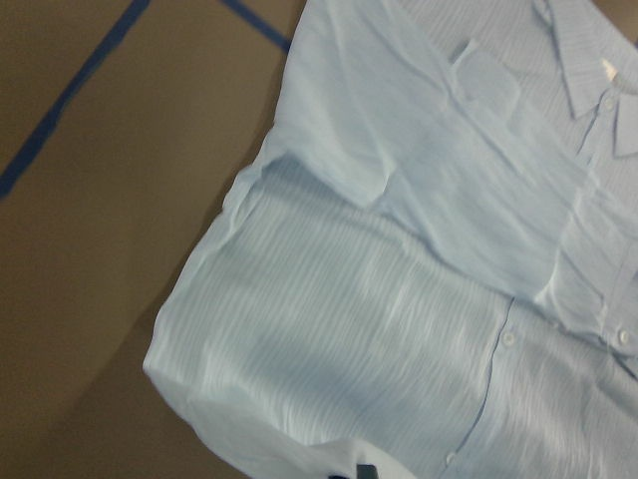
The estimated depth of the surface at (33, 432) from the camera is 11 in.
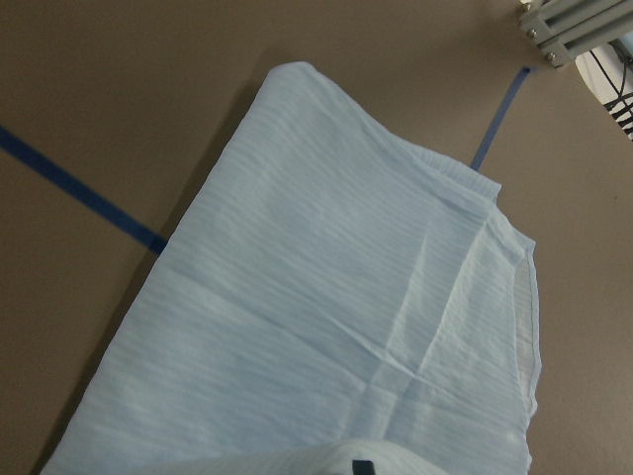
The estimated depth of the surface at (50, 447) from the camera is 10 in.
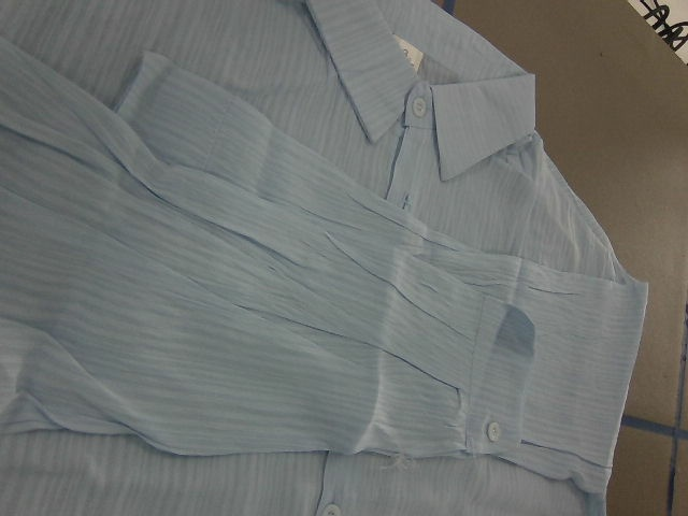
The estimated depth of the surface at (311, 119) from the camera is 11 in.
